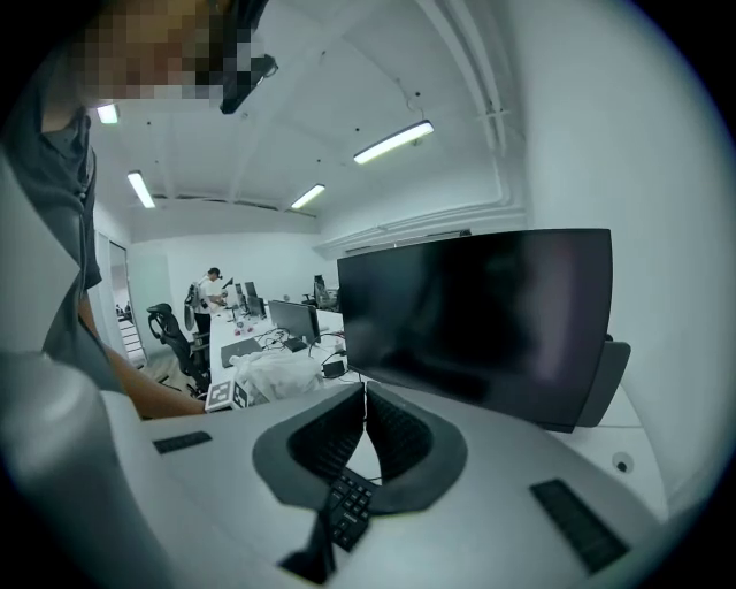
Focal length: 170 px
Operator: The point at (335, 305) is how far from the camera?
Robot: 3.77 m.
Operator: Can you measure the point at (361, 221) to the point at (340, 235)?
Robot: 0.81 m.
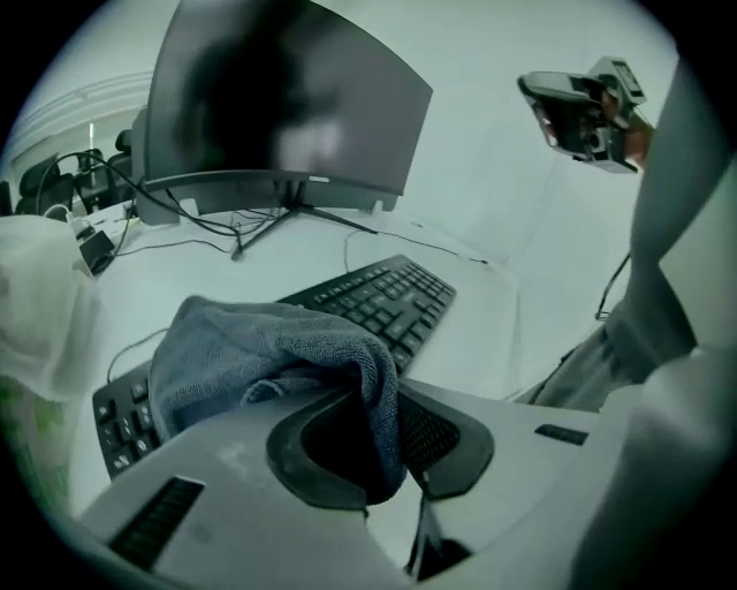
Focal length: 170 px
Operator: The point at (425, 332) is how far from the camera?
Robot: 0.19 m.
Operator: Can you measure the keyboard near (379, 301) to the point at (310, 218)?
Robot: 0.34 m.
